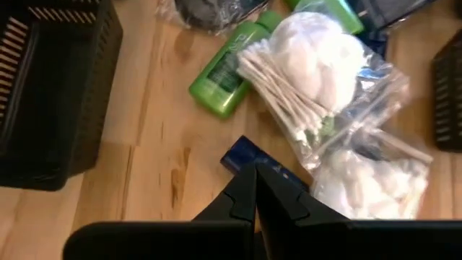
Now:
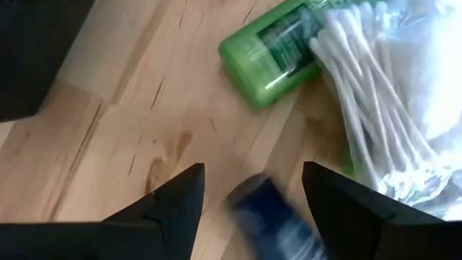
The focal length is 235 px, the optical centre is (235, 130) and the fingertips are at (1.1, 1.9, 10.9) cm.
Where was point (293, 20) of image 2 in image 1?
[224, 62]
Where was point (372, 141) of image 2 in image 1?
[288, 112]
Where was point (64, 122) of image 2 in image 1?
[112, 166]
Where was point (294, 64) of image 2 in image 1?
[235, 86]
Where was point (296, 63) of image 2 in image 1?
[235, 85]
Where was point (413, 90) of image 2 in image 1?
[296, 78]
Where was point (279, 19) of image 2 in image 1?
[216, 64]
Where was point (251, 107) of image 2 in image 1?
[219, 119]
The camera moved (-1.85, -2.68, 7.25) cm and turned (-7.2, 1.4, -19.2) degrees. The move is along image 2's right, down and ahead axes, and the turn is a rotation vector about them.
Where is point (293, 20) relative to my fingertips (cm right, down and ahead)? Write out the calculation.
Same point in image 1: (224, 62)
Lens distortion: small
Without the rotation = (224, 62) rotated by (7.2, -1.4, 19.2) degrees = (247, 28)
Disparity in x = 247 - 293 = -46 px
Pixels from centre = 247 - 235 = 12 px
Depth = (focal length * move right - pixels from centre * move ahead) / disparity = (235 * (-1.85) - 12 * 7.25) / (-46) = (-434.75 - 87) / (-46) = -521.75 / (-46) = 11.3 cm
Right of the camera = (x - centre x) * depth / focal length = (293 - 235) * 11.3 / 235 = 2.8 cm
Down from the camera = (y - centre y) * depth / focal length = (20 - 130) * 11.3 / 235 = -5.3 cm
Offset = (right, down, depth) - fingertips = (2.8, -5.3, 11.3) - (1.1, 1.9, 10.9) = (1.7, -7.2, 0.4) cm
Is that point where the fingertips would close? no
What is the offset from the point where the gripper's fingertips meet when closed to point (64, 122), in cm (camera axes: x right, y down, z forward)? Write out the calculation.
Same point in image 1: (112, 166)
Lens distortion: small
Without the rotation = (112, 166) rotated by (7.2, -1.4, 19.2) degrees = (105, 93)
Disparity in x = 105 - 64 = 41 px
Pixels from centre = 105 - 235 = -130 px
Depth = (focal length * move right - pixels from centre * move ahead) / disparity = (235 * (-1.85) - (-130) * 7.25) / 41 = (-434.75 - (-942.5)) / 41 = 507.75 / 41 = 12.4 cm
Right of the camera = (x - centre x) * depth / focal length = (64 - 235) * 12.4 / 235 = -9.0 cm
Down from the camera = (y - centre y) * depth / focal length = (122 - 130) * 12.4 / 235 = -0.4 cm
Offset = (right, down, depth) - fingertips = (-9.0, -0.4, 12.4) - (1.1, 1.9, 10.9) = (-10.1, -2.3, 1.5) cm
Is that point where the fingertips would close? no
